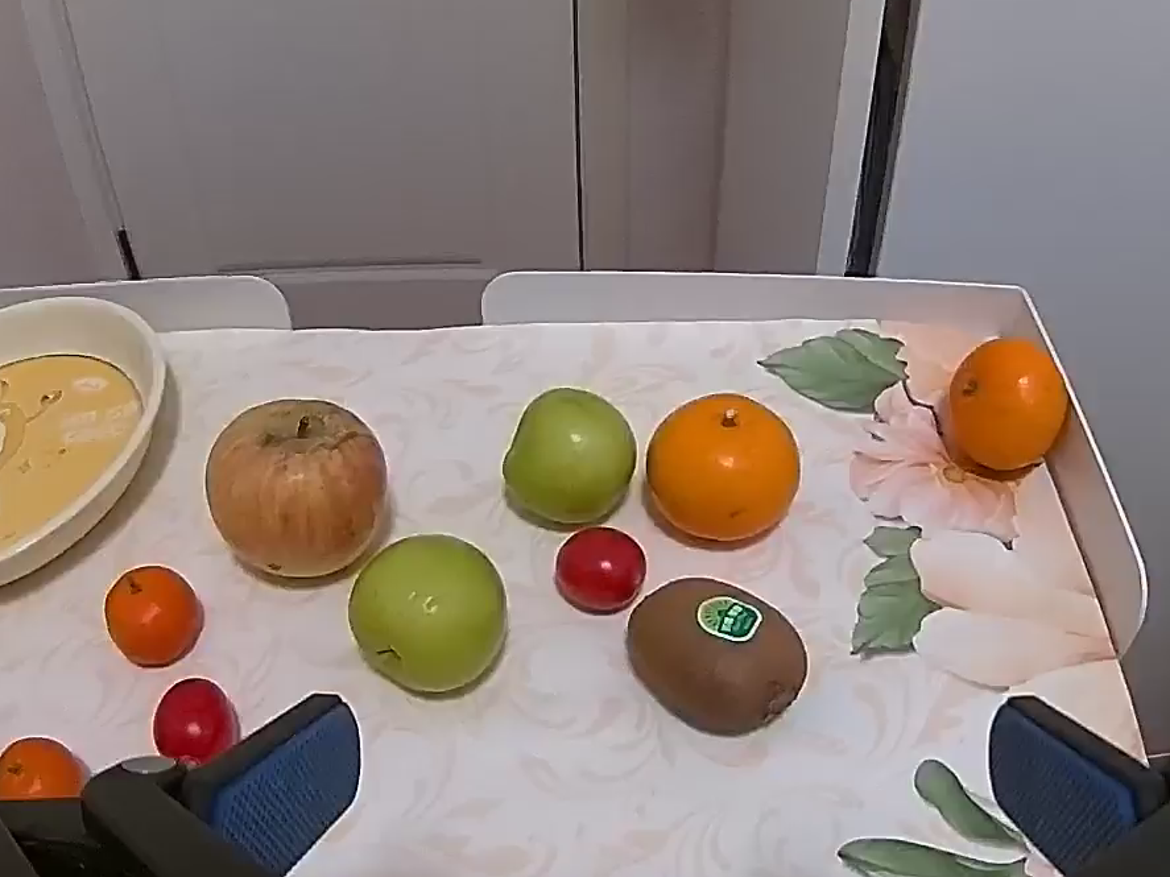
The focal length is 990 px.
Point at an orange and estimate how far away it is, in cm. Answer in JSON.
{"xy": [1009, 400], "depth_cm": 40.1}
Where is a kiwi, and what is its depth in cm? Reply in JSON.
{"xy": [718, 653], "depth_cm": 32.0}
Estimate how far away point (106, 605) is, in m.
0.335
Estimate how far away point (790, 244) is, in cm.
65.8
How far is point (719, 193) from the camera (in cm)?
139.4
